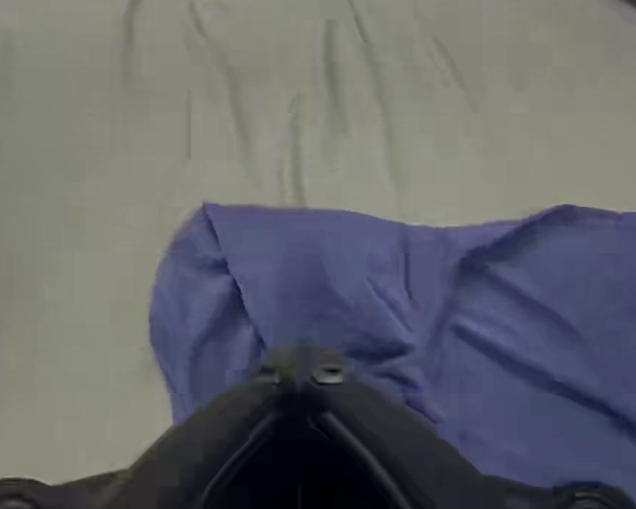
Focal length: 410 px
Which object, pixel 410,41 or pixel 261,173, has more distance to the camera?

pixel 410,41

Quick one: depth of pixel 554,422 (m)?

roughly 0.24 meters

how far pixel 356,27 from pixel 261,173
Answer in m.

roughly 0.30 meters

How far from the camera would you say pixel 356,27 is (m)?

roughly 0.50 meters

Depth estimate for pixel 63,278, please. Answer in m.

roughly 0.27 meters

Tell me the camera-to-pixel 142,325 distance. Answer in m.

roughly 0.26 meters

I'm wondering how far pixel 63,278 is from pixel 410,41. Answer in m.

roughly 0.49 meters

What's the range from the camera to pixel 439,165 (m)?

roughly 0.37 meters

